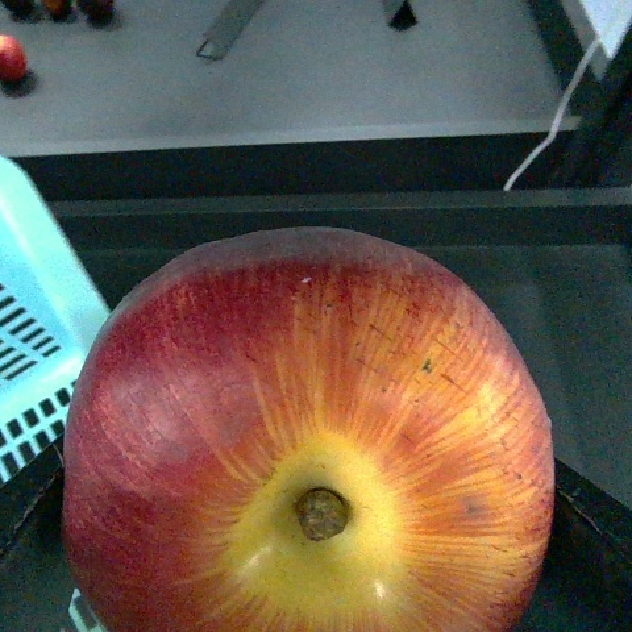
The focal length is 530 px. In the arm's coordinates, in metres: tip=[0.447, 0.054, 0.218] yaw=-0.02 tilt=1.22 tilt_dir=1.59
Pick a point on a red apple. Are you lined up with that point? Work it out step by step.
Red apple: pixel (308, 436)
Spot straight below the gripper: (290, 439)
Gap right in the image ≈ 0.002 m
Gap up in the image ≈ -0.018 m
Image right, in the arm's axes = (cos(yaw), sin(yaw)) = (cos(-0.02), sin(-0.02)) = (1.000, -0.020)
Image up, in the arm's axes = (-sin(yaw), cos(yaw)) = (0.020, 1.000)
Move = gap right × image right + gap up × image up = 0.002 × (1.000, -0.020) + (-0.018) × (0.020, 1.000) = (0.002, -0.018) m
Target = tip + move = (0.447, 0.054) + (0.002, -0.018) = (0.449, 0.036) m
Length of the move = √(0.002² + (-0.018)²) = 0.018 m
Lined up (within 0.02 m)? 0.018 < 0.02, so yes
